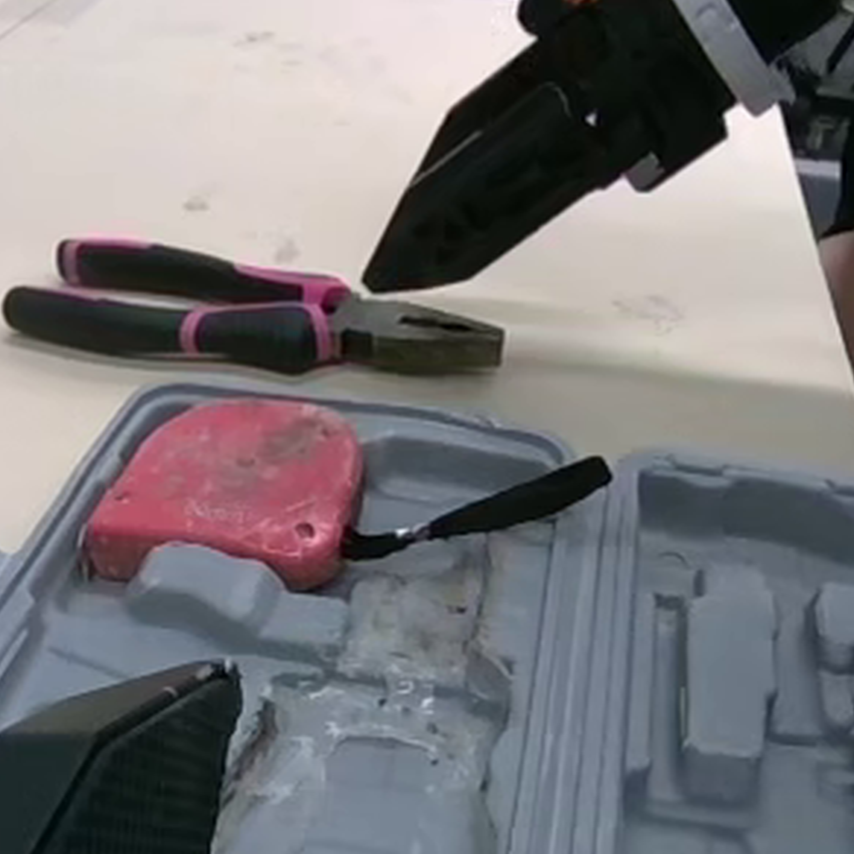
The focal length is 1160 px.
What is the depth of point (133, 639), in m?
0.248
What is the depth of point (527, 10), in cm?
29.5
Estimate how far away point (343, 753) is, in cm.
23.1
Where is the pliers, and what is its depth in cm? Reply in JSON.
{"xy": [288, 323], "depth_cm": 35.1}
